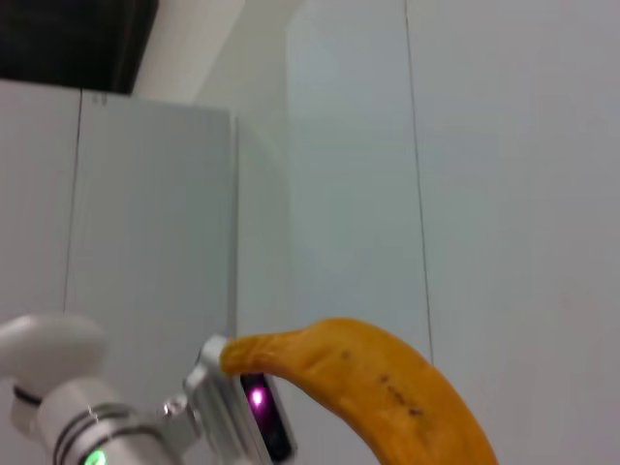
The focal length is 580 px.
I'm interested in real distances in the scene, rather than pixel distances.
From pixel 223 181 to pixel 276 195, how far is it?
0.384 m

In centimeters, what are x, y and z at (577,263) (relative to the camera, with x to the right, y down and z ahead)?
(21.1, 2.4, 47.8)

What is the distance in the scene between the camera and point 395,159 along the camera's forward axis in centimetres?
72.8

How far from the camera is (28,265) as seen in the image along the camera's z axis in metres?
1.318

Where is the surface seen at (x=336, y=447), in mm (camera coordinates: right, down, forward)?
(28, 294, 817)

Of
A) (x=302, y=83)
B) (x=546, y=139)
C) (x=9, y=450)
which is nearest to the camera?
(x=546, y=139)

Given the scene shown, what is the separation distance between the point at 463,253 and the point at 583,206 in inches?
5.83

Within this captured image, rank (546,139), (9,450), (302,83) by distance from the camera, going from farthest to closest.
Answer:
(9,450), (302,83), (546,139)

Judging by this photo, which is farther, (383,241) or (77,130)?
(77,130)

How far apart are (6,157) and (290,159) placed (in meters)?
0.731

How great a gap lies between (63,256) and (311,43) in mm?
772

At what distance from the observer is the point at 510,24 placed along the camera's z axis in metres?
0.557

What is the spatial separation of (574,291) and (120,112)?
4.054ft

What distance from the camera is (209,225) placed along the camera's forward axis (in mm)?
1440

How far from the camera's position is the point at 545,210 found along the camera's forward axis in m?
0.511

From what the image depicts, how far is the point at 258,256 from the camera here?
4.079 feet

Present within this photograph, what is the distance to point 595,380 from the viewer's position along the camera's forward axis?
0.459 m

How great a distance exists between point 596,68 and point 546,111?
55 millimetres

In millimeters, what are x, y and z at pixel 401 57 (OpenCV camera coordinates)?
(104, -217, 720)

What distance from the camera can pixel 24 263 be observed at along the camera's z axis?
1317mm

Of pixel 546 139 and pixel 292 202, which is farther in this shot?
pixel 292 202

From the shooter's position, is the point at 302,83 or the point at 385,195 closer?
the point at 385,195

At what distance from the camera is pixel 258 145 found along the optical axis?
4.158 ft
